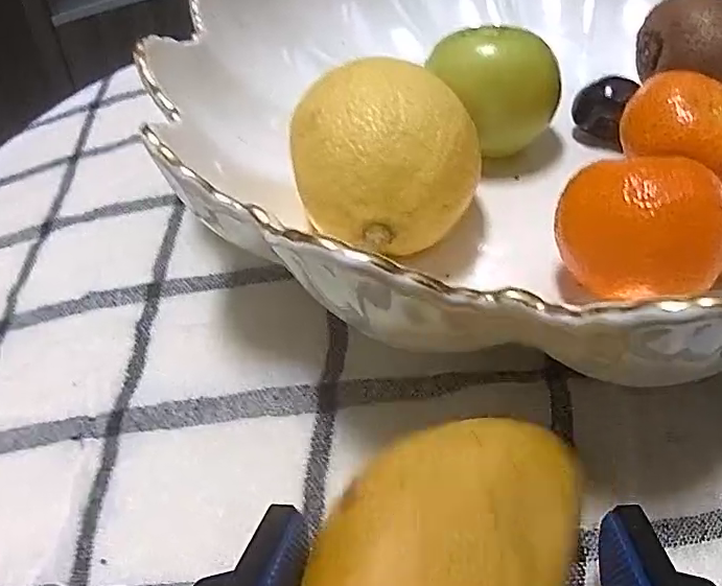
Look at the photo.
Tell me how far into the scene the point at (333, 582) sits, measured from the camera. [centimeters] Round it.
9 cm
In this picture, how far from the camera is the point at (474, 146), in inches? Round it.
7 in
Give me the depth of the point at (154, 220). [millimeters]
238 mm
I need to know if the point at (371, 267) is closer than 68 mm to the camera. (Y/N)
N
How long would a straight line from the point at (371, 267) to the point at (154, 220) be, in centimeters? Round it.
16 cm
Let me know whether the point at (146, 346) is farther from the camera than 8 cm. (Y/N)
Y
